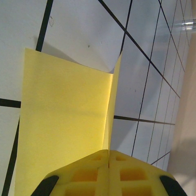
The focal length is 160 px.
[request] offset fingertips→the paper near (63, 122), gripper frame, all three axes
[reply] 0.032 meters left, 0.000 meters up and 0.035 meters forward
